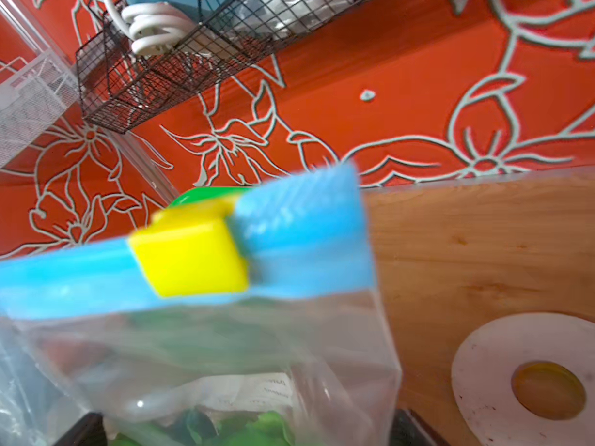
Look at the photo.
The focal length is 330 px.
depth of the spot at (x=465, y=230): 414 millimeters
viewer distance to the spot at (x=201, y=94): 605 millimeters
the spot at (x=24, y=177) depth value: 647 millimeters
